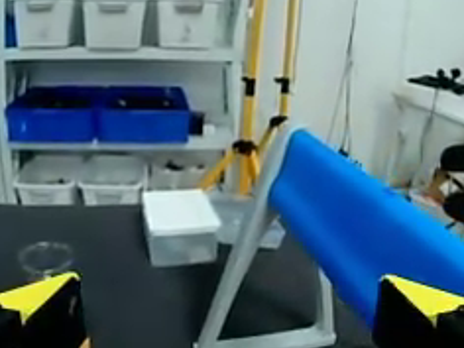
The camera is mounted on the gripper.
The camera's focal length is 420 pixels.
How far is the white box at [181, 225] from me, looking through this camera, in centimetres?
58.2 centimetres.
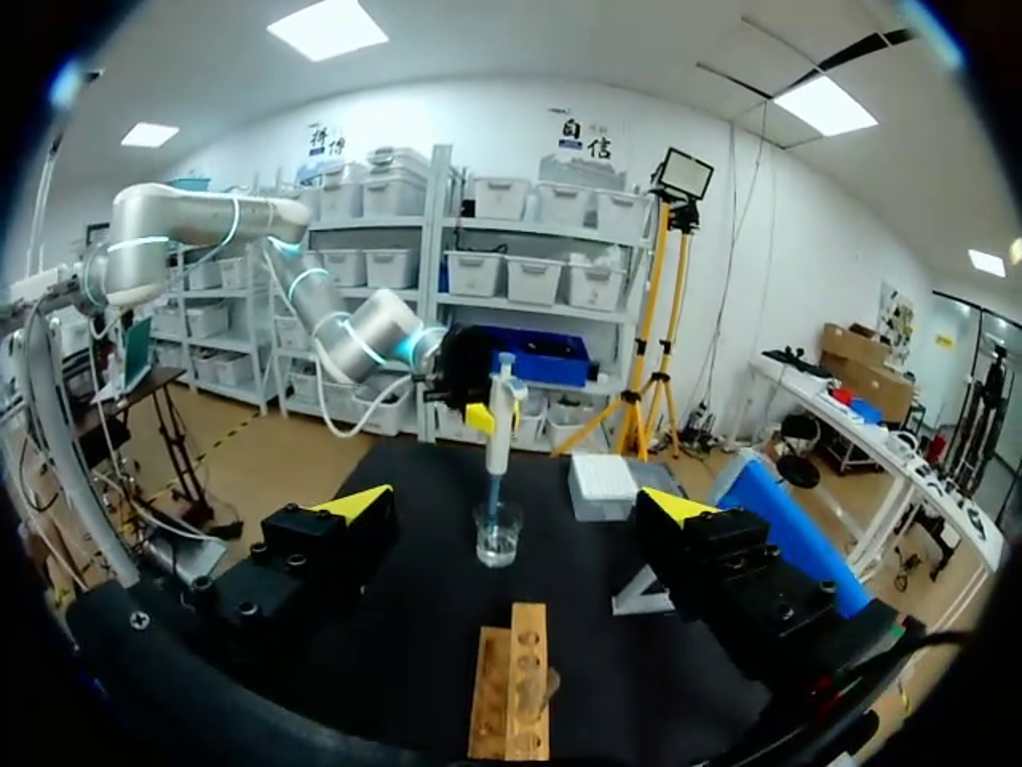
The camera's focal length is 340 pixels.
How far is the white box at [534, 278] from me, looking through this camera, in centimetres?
163.2 centimetres.
